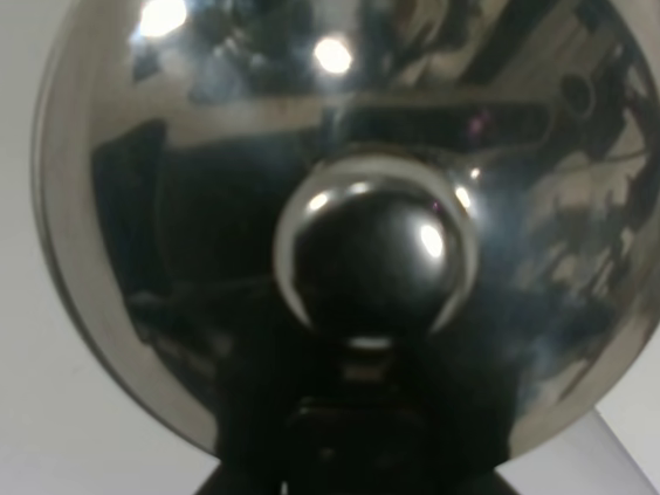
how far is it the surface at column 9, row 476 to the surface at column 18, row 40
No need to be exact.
Roughly 0.20 m.

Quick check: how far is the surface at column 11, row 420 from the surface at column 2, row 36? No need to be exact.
Roughly 0.17 m.

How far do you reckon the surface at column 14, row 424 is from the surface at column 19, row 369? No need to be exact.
Roughly 0.03 m.

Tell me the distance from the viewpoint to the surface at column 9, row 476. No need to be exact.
Roughly 0.34 m.

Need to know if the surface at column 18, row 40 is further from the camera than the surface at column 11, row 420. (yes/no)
No.

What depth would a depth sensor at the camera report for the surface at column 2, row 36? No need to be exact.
Roughly 0.28 m.

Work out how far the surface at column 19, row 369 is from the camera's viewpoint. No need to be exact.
Roughly 0.33 m.

